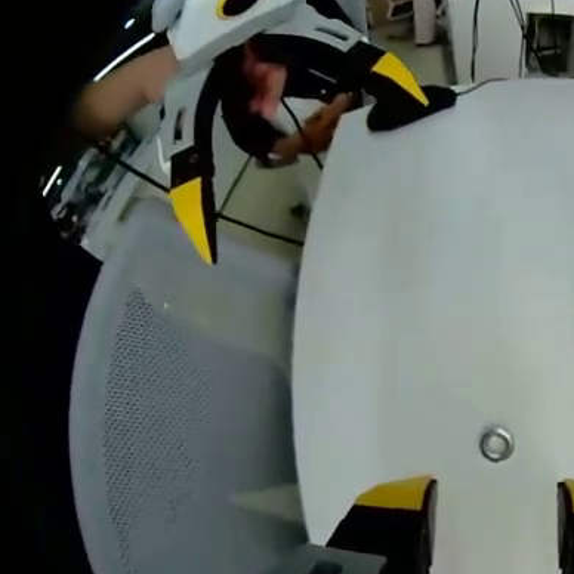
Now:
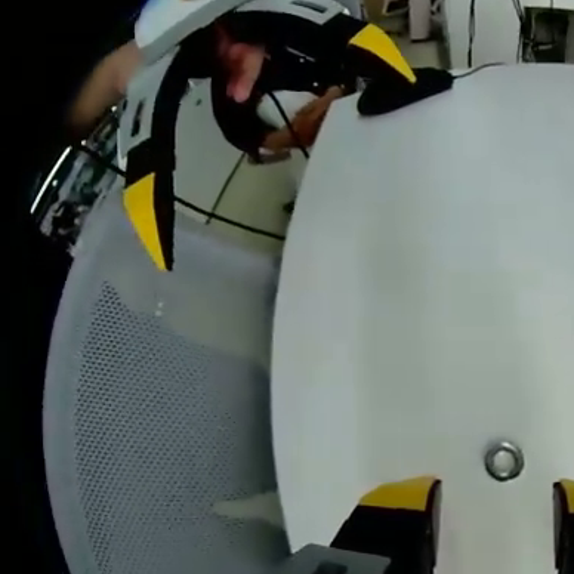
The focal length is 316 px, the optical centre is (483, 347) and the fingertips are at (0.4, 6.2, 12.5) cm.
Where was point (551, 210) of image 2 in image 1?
[542, 224]
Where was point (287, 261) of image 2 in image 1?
[304, 269]
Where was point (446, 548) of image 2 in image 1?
[442, 547]
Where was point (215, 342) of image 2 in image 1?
[239, 344]
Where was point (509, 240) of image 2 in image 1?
[504, 251]
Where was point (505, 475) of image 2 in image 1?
[498, 456]
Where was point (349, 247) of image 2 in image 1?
[363, 257]
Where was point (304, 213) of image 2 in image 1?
[319, 223]
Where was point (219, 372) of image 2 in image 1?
[242, 372]
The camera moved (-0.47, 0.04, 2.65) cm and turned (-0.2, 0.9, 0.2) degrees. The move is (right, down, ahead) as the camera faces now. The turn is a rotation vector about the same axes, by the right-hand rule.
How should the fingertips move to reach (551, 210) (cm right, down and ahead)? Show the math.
In image 1: (542, 224)
Lens distortion: too large to triangulate
Estimated depth ≈ 19.1 cm
Right of the camera ≈ 4.5 cm
Down from the camera ≈ -9.0 cm
Offset = (right, down, depth) − fingertips = (4.5, -9.0, 19.1) − (0.4, 6.2, 12.5) = (4.1, -15.2, 6.6) cm
Between the fingers? no
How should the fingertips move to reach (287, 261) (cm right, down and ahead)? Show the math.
In image 1: (304, 269)
Lens distortion: too large to triangulate
Estimated depth ≈ 19.4 cm
Right of the camera ≈ -14.4 cm
Down from the camera ≈ -6.4 cm
Offset = (right, down, depth) − fingertips = (-14.4, -6.4, 19.4) − (0.4, 6.2, 12.5) = (-14.8, -12.6, 6.9) cm
Between the fingers? no
